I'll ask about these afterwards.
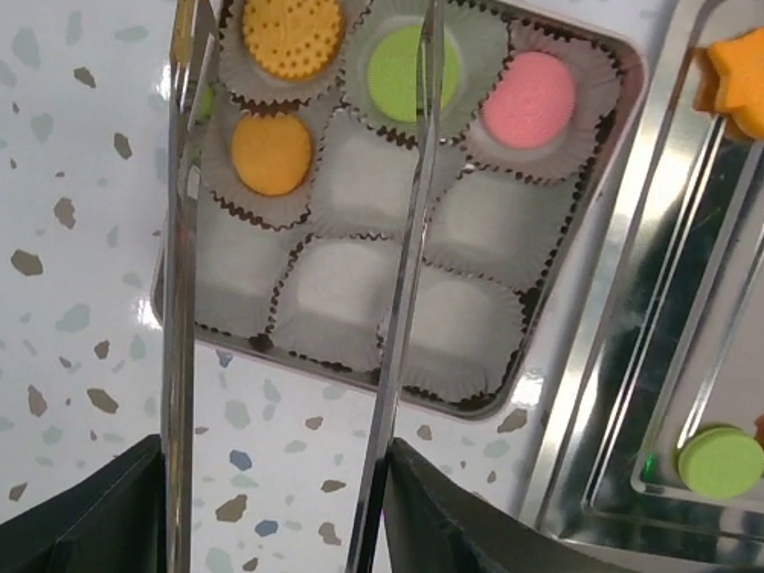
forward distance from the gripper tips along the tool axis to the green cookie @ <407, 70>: 8.2 in
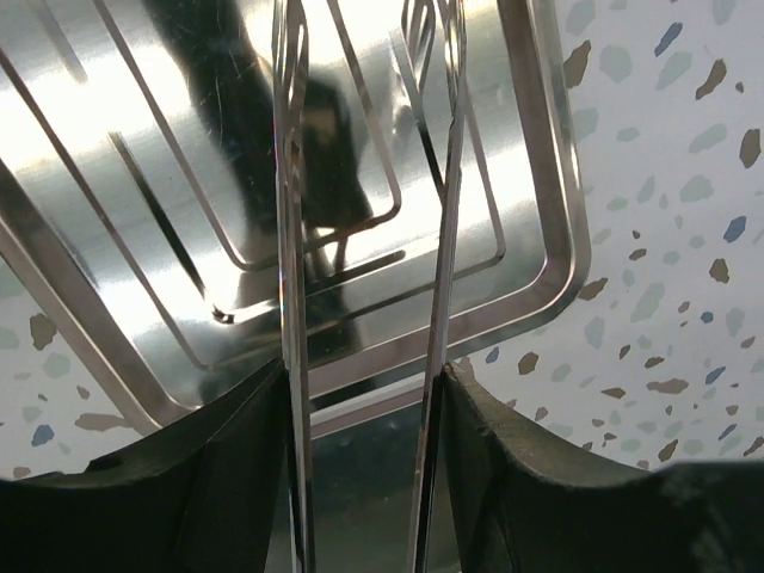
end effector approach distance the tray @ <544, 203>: 4.4 in
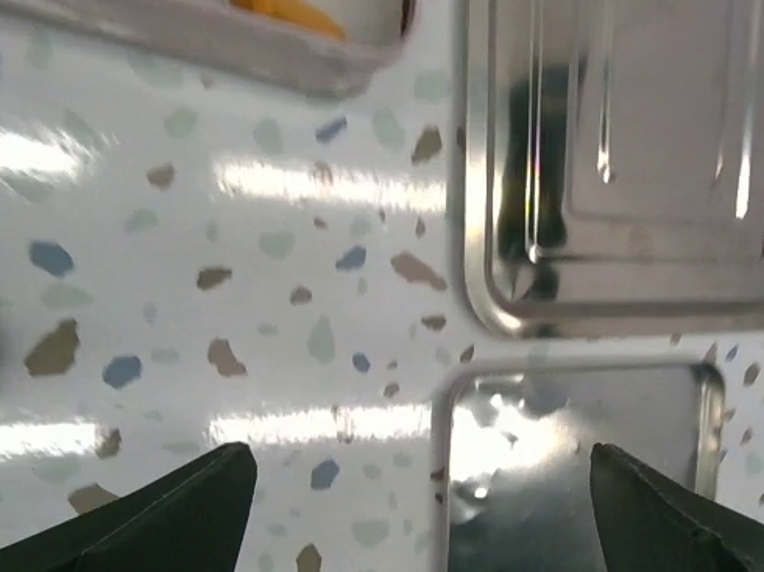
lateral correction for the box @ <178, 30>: Left
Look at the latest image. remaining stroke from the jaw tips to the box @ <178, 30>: 6.1 in
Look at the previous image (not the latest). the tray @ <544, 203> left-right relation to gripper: Right
